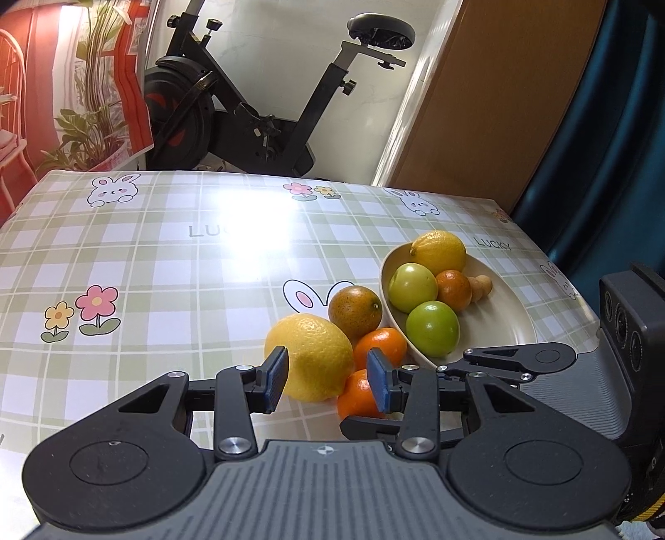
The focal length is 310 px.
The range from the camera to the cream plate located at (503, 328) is 0.305 m.
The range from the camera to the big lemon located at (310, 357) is 0.177 m.
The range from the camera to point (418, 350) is 0.227 m.
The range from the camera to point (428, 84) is 0.524 m.
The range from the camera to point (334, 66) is 0.764 m.
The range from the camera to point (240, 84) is 1.078 m.
